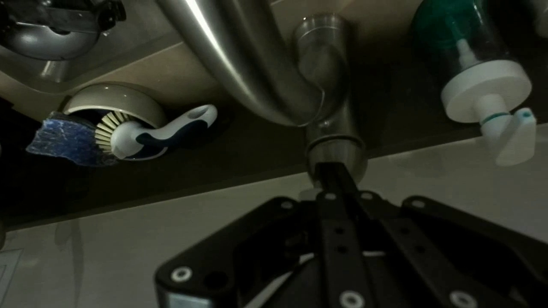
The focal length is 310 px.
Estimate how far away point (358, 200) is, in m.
0.128
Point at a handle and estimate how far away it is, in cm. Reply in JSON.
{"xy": [164, 137], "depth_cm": 38.2}
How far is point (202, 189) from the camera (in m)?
0.426
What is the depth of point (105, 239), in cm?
47.0
